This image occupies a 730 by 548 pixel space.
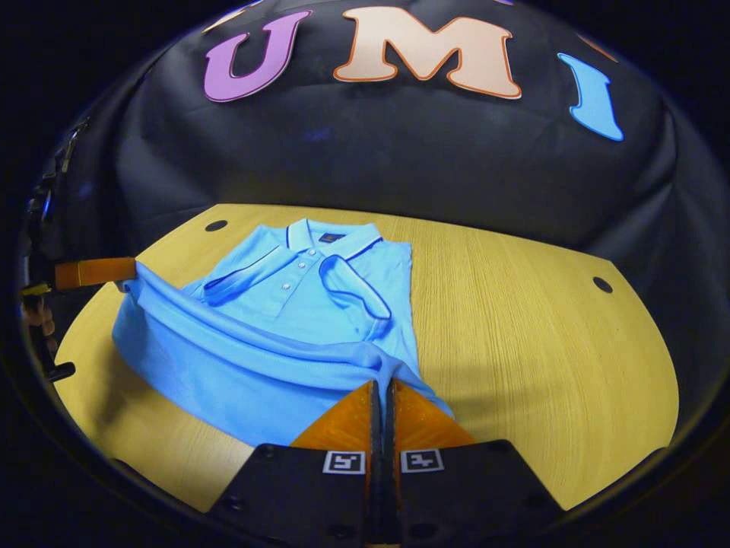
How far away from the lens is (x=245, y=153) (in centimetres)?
46.6

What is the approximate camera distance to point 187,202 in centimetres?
53.2

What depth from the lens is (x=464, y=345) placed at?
0.728ft

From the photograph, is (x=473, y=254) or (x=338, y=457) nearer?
(x=338, y=457)

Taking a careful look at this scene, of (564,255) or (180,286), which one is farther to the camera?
(564,255)

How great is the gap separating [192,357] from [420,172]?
493 mm

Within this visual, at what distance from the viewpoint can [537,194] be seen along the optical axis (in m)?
0.389

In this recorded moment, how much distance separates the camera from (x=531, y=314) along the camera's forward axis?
251 millimetres

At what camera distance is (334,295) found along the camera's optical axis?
0.874ft

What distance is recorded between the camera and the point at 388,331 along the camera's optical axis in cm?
23.0

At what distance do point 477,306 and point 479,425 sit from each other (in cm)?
16.2

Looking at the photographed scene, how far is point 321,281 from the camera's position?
0.277m

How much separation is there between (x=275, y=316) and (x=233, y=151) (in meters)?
0.502

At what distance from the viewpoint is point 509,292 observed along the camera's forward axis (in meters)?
0.288

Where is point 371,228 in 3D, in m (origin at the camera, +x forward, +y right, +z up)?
(0.425, 0.011, 0.091)

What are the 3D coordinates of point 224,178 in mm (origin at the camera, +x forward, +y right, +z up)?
(521, -375, 286)

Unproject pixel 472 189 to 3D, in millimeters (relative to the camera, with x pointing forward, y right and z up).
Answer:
(428, 212, 194)

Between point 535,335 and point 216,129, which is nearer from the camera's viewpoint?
point 535,335

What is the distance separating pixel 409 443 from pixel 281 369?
0.137 metres

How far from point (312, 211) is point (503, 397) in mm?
511

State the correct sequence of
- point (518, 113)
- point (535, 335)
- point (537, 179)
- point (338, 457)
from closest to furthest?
point (338, 457)
point (535, 335)
point (518, 113)
point (537, 179)

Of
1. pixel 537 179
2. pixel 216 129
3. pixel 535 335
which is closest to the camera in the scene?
pixel 535 335

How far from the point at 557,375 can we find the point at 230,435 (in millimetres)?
315
